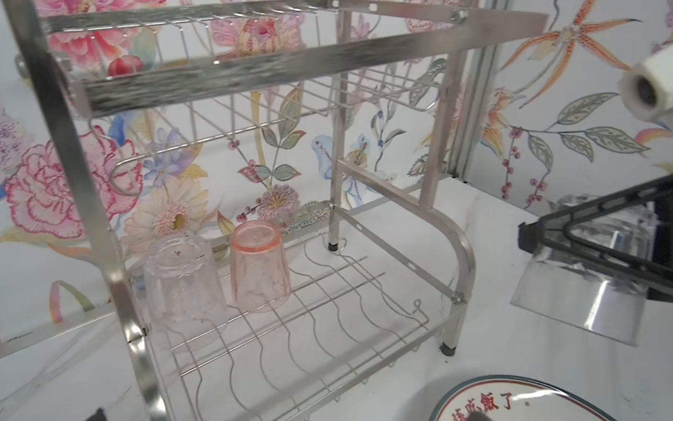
How far back from the lens is the spot at (119, 178) (centimetres)? Tell me briefly. Depth: 44.8 centimeters.
How do the spot at (635, 100) and the spot at (489, 74) compare, which is closer to the camera? Tell me briefly. the spot at (635, 100)
distance from the spot at (563, 282) to the steel dish rack at pixel (267, 70) (centimetres)? Tell me briefly. Write "None" for anything that's not in the picture. About 20.2 centimeters.
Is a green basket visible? no
